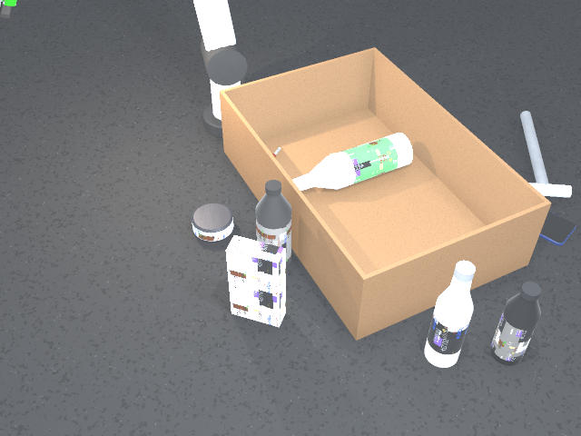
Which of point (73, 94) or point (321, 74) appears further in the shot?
point (73, 94)

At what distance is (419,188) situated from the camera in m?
1.513

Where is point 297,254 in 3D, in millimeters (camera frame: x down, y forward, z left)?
(74, 1368, -14)

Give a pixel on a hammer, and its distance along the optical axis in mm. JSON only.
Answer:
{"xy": [539, 163], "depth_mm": 1540}

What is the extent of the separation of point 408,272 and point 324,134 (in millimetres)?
581

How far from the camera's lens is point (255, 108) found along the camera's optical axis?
61.20 inches

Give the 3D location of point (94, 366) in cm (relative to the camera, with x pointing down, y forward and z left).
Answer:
(25.8, 118.6, 34.1)

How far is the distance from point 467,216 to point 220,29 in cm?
66.2

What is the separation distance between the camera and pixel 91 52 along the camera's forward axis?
1.911 metres

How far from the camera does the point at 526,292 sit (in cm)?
108.2

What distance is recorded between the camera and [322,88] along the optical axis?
161.1 cm

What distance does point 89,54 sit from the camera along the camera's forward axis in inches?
74.84

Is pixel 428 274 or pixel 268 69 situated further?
pixel 268 69

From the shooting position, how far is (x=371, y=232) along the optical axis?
1.417m

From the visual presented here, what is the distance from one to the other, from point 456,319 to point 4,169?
1.063 metres

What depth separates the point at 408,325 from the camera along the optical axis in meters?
1.252

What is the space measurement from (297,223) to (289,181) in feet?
0.288

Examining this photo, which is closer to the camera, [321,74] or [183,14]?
[321,74]
